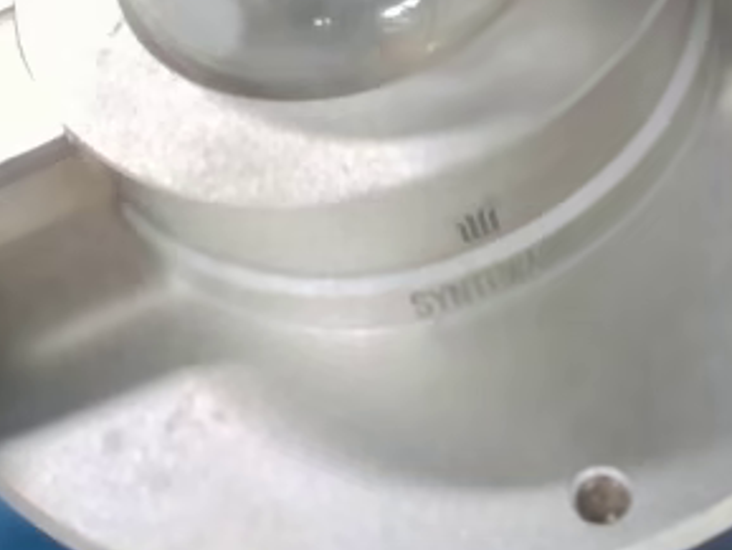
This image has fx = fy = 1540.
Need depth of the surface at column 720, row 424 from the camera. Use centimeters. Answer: The surface at column 720, row 424 sits about 16.2 centimeters away.
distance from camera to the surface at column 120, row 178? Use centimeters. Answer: Looks like 16.5 centimeters.
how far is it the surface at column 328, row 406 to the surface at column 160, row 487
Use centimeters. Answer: About 2.1 centimeters apart.
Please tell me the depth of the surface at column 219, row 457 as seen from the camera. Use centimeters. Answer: Its depth is about 17.0 centimeters.
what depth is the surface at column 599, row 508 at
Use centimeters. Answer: The depth is 16.0 centimeters.
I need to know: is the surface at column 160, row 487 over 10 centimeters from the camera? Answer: Yep.
